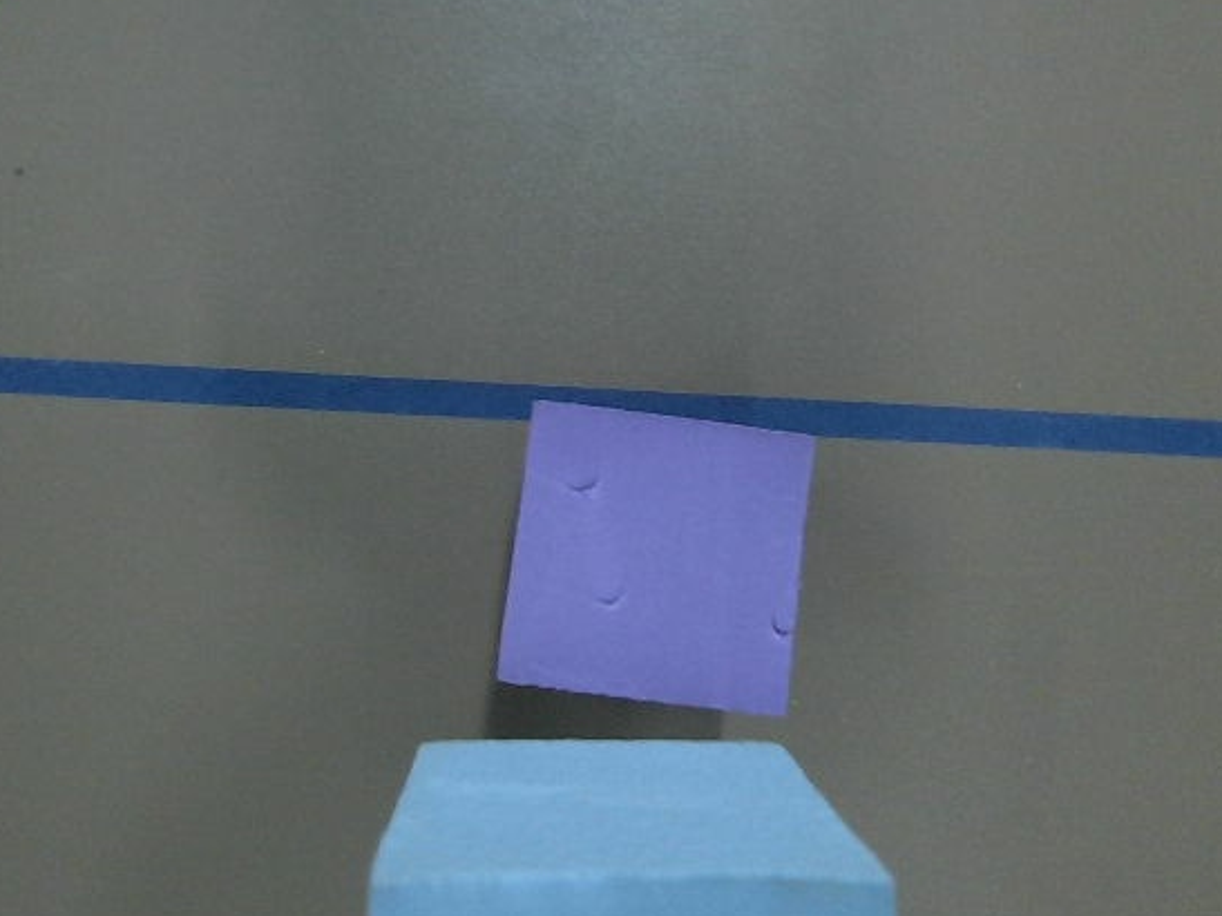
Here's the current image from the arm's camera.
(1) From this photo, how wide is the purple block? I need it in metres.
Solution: It's about 0.060m across.
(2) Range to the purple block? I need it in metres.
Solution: The camera is 0.218m from the purple block.
